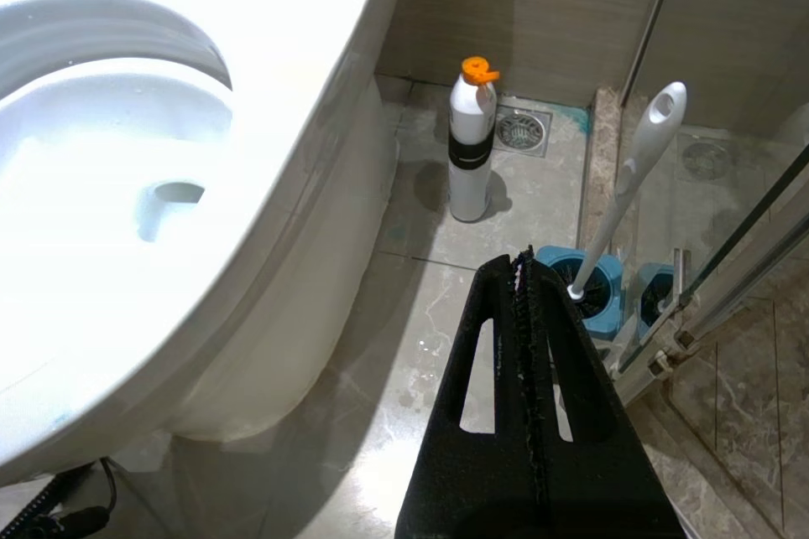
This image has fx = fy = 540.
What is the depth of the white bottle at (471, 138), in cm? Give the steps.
Real size ~ 5.6 cm
Edge pixels: (449, 137), (493, 140)
Size in pixels = sqrt((493 - 449)**2 + (140 - 137)**2) = 44 px
Depth = focal length * real size / size in pixels = 540 * 5.6 / 44 = 68.7 cm
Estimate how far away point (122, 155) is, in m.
0.551
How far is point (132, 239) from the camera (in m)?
0.555
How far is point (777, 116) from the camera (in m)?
0.307
